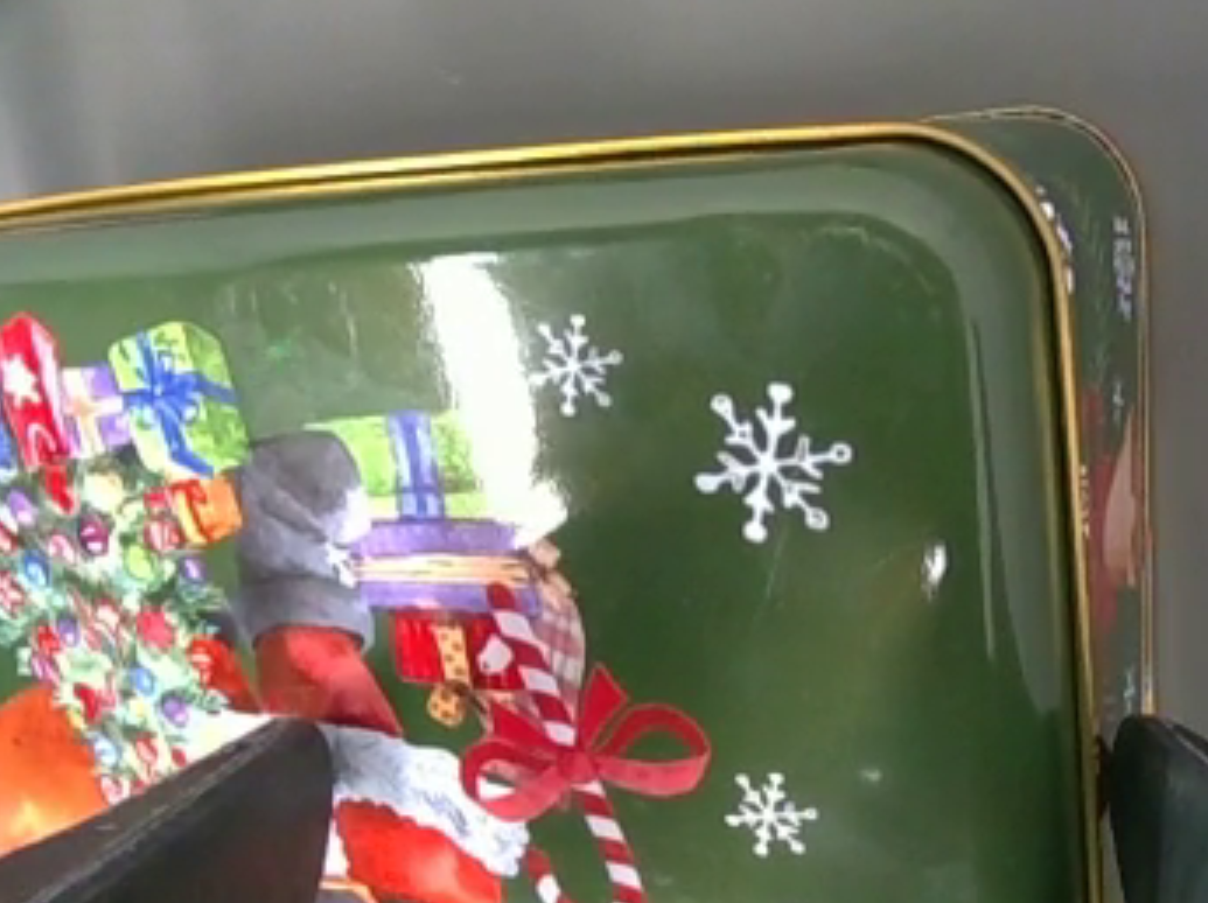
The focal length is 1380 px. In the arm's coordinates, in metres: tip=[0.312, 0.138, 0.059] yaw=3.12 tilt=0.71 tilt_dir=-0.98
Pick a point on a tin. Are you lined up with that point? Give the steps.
Tin: pixel (688, 589)
Where the gripper would land if it went straight down: (718, 747)
Error right in the image: about 0.006 m, ignoring height (the point only appears left of the landing spot because of the viewpoint)
Error up in the image: about 0.024 m
Image right, in the arm's axes = (cos(yaw), sin(yaw)) = (cos(3.12), sin(3.12)) = (-1.000, 0.022)
Image up, in the arm's axes = (-sin(yaw), cos(yaw)) = (-0.022, -1.000)
Move = error right * image right + error up * image up = 0.006 * (-1.000, 0.022) + 0.024 * (-0.022, -1.000) = (-0.007, -0.024) m
Target = tip + move = (0.312, 0.138) + (-0.007, -0.024) = (0.305, 0.114) m
Distance to move = sqrt((-0.007)^2 + (-0.024)^2) = 0.025 m
Lined up (within 0.02 m)? 0.025 >= 0.02, so no
